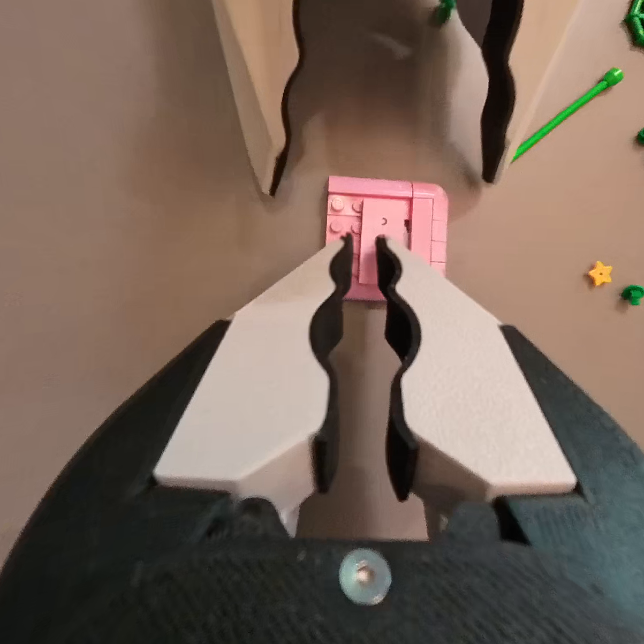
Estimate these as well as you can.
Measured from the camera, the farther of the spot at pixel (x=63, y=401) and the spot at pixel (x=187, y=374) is the spot at pixel (x=63, y=401).
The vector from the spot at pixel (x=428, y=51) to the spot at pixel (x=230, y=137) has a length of 87 mm.
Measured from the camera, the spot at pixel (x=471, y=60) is 160 mm away.
